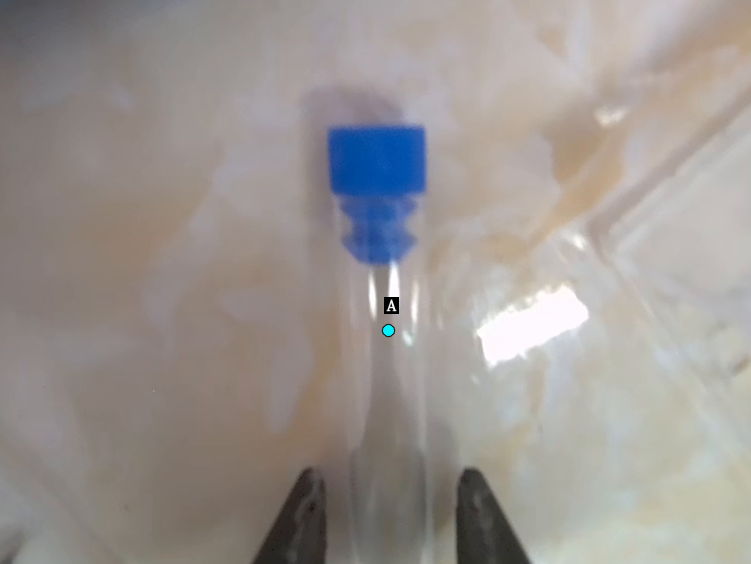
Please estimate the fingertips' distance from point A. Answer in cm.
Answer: 3.0 centimetres.
